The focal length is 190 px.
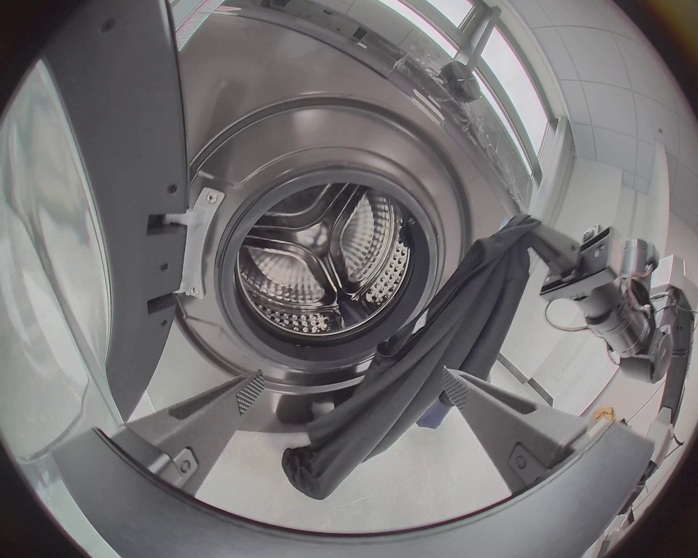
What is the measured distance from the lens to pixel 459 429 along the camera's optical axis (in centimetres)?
65.0

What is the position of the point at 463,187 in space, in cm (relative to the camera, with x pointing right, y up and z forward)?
(16.4, 13.0, 22.9)

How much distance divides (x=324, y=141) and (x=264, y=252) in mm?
377

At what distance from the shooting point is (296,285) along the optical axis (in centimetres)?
54.6

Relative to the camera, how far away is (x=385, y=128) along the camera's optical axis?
17.4 cm

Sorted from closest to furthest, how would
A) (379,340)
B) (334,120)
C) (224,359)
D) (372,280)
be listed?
(334,120) → (224,359) → (379,340) → (372,280)

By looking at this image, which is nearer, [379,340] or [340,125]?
[340,125]

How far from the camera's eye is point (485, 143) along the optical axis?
0.641 feet

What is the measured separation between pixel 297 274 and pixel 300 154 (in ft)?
1.301

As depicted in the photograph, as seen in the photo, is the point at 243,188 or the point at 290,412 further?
the point at 290,412

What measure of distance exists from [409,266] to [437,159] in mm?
182

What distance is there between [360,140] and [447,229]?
0.588 ft

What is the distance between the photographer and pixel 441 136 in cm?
18.5

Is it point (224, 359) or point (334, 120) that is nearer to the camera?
point (334, 120)

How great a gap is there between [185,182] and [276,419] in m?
0.474

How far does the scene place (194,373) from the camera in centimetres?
23.4

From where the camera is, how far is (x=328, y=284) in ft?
1.909

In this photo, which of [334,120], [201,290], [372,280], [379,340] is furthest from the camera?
[372,280]

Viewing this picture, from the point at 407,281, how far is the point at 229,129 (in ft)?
1.095

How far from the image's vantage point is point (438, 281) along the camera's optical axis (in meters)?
0.312

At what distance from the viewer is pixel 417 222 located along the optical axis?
0.794 feet

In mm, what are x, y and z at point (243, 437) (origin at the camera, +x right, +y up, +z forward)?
(-263, -400, 346)

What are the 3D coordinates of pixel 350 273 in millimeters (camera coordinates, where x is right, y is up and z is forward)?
(6, 16, 596)
